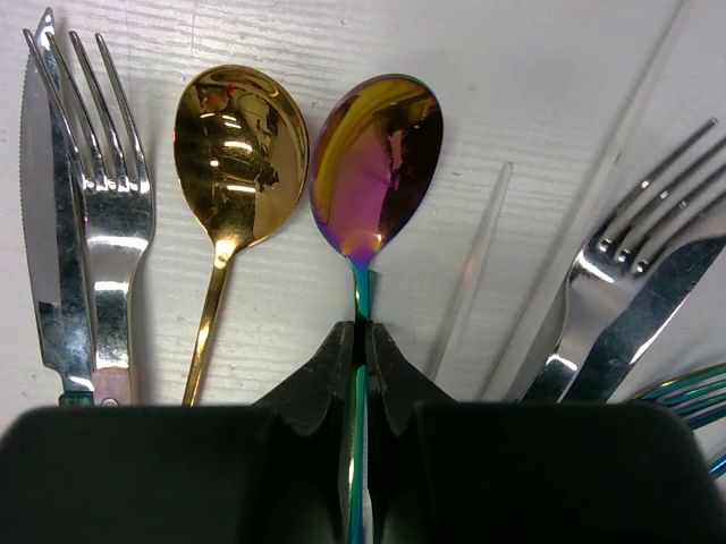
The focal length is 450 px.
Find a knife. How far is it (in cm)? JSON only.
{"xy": [48, 228], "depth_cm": 14.4}
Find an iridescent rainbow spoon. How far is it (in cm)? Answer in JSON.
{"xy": [378, 159], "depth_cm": 12.8}
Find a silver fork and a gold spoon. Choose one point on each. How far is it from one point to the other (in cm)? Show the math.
Silver fork: at (108, 193), depth ≈ 14.3 cm
Gold spoon: at (238, 149), depth ≈ 12.8 cm
Difference across the image ≈ 4.7 cm
Depth difference = 14.3 - 12.8 = 1.5 cm
Straight-line distance = √(difference across the image² + depth difference²) = √(4.7² + 1.5²) = 4.9 cm
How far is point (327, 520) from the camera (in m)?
0.06
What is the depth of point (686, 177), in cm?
14.2
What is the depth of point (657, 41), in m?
0.13
